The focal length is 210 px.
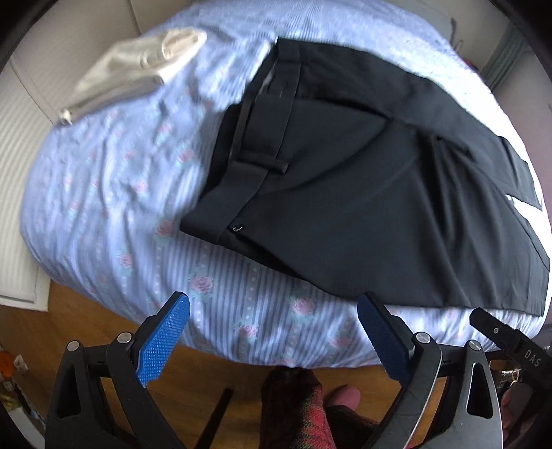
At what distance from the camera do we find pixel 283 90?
0.23 metres

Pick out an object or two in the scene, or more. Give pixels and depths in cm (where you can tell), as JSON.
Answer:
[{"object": "folded beige garment", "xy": [138, 66]}, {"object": "blue flowered bedsheet", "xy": [114, 193], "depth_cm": 20.9}]

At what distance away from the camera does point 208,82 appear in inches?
9.90

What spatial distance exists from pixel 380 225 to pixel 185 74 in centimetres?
37.6

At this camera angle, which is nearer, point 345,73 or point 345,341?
point 345,341

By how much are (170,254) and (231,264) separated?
65mm

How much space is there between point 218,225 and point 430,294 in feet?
0.74

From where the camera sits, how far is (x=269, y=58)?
26.9 centimetres

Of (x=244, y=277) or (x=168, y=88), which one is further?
(x=168, y=88)

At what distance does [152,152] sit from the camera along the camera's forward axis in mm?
222

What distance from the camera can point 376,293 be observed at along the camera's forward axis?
6.79 inches

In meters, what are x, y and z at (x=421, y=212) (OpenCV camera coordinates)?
(0.166, -0.025, 0.192)

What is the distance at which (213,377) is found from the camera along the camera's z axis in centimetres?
61.1

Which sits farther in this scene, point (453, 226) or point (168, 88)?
point (168, 88)

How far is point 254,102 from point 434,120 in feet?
0.93

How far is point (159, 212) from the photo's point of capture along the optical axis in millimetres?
203

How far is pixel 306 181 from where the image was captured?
0.19 meters

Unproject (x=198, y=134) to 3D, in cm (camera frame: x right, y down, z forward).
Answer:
(-9.1, -12.2, 22.6)
